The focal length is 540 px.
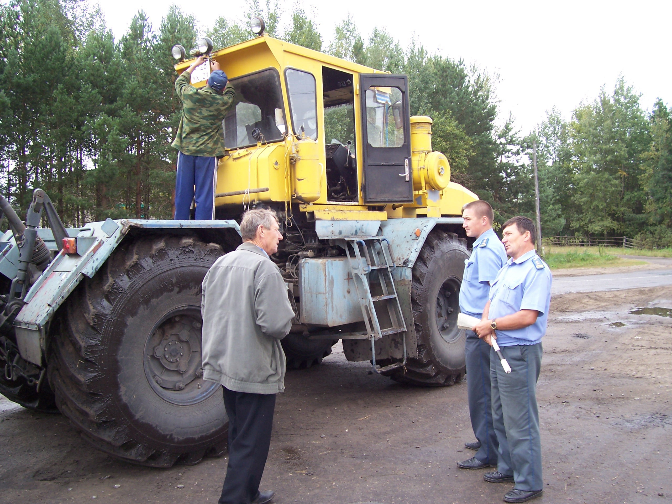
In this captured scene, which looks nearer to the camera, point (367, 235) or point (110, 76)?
point (367, 235)

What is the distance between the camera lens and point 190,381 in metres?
4.04

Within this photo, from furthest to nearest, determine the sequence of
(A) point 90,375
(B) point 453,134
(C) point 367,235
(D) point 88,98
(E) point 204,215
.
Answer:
(B) point 453,134
(D) point 88,98
(C) point 367,235
(E) point 204,215
(A) point 90,375

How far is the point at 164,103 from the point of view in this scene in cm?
1681

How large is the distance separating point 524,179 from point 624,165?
2614 cm

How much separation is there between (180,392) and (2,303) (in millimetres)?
1364

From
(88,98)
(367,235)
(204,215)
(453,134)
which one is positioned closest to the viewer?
(204,215)

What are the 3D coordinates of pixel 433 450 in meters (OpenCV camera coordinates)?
(0.76, 1.53, 4.20)

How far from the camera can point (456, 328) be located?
6176mm

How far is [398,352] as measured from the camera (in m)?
5.46

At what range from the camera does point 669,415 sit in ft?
15.8

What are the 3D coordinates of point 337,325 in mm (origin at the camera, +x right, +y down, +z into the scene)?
(14, 711, 5234)

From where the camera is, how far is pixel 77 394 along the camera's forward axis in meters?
3.43

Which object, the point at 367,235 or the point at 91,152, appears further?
the point at 91,152

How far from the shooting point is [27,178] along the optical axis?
50.1 ft

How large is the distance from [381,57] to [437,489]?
122ft

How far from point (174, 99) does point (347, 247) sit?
44.4 feet

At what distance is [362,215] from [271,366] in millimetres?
2824

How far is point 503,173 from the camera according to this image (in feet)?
105

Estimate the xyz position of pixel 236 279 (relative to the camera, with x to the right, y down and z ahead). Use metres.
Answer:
(-0.56, 0.16, 3.07)

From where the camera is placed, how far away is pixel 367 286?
504cm

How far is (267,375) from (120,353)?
1.13m

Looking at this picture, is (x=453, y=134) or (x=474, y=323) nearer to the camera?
(x=474, y=323)
